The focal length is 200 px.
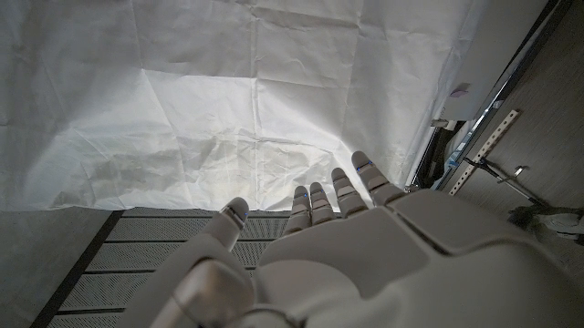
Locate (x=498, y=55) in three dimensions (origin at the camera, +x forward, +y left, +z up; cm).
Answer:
(116.9, -121.5, 60.6)

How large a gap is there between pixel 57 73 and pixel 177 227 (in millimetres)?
1252

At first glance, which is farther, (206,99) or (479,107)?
(479,107)

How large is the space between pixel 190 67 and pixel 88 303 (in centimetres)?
141.6

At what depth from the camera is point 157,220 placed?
5.049 ft

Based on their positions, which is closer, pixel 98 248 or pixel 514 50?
pixel 514 50

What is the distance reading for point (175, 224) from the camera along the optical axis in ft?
5.032

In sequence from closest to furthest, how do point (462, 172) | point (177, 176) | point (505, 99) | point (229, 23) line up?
point (229, 23) → point (177, 176) → point (505, 99) → point (462, 172)

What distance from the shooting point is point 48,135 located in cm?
54.7

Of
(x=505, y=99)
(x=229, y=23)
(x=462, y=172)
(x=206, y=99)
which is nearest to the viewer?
(x=229, y=23)

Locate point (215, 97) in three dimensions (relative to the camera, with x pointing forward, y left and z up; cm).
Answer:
(49.2, 17.5, 15.9)

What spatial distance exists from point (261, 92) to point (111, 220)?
171.0 centimetres

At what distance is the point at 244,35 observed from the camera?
1.378ft

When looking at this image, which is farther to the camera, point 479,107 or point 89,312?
point 479,107

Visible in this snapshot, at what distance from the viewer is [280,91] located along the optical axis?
480 millimetres

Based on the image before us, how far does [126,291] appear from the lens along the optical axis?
1.178 metres

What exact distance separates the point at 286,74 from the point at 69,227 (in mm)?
1615

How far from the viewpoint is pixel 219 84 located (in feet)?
1.536

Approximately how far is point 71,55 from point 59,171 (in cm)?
41.4

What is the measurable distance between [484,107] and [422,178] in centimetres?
70.1

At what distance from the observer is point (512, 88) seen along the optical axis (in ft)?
3.985

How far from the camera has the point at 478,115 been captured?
1.396 metres

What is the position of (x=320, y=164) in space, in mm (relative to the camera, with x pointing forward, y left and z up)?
(650, -106, 14)
